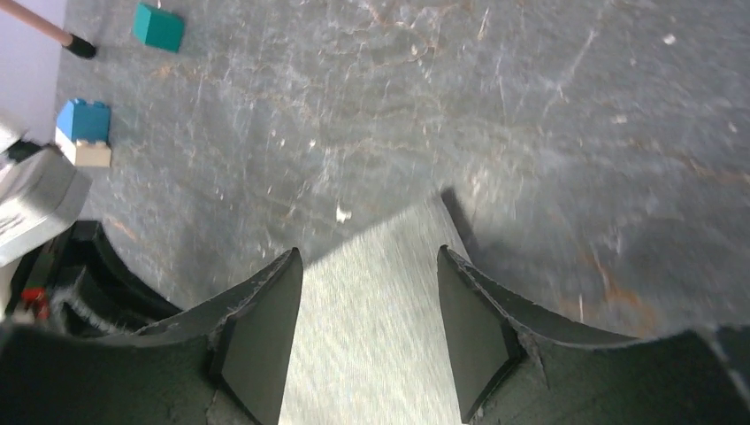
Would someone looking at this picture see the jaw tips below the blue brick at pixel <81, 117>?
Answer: Yes.
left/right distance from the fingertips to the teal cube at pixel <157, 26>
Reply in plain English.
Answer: The arm's lateral step to align the jaws with the teal cube at pixel <157, 26> is 0.16 m to the left.
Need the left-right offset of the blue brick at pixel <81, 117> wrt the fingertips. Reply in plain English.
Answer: Lining my fingers up with the blue brick at pixel <81, 117> takes a sideways move of 0.29 m to the left.
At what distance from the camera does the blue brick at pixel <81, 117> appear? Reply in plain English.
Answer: From the viewpoint of this photo, the blue brick at pixel <81, 117> is 0.39 m away.
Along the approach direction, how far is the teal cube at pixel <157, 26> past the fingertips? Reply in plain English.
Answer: Depth-wise, along the approach, the teal cube at pixel <157, 26> lies in front of the fingers by 0.21 m.
